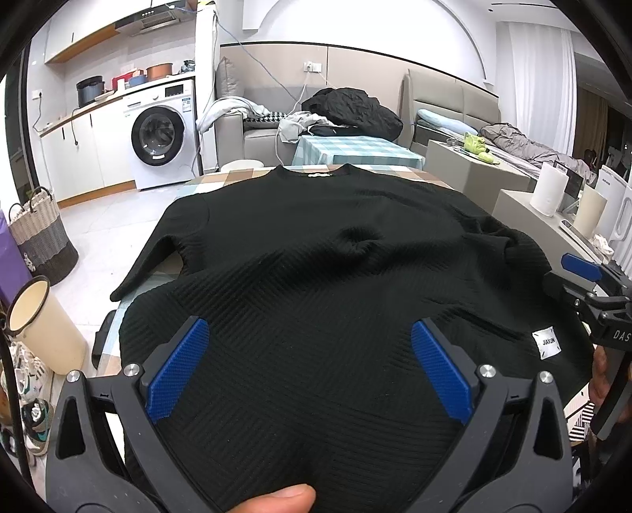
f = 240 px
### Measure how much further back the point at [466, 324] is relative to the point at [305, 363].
~3.8 cm.

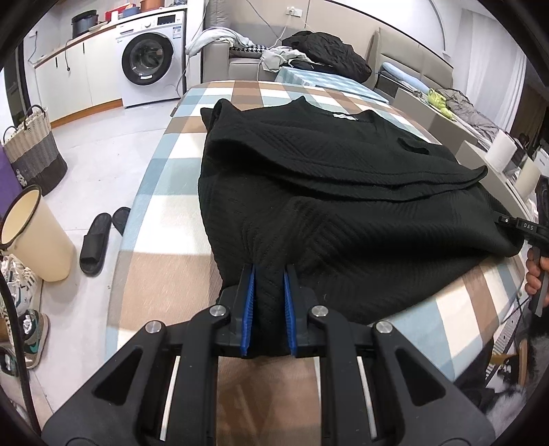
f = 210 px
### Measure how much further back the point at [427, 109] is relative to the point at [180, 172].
~43.4 cm.

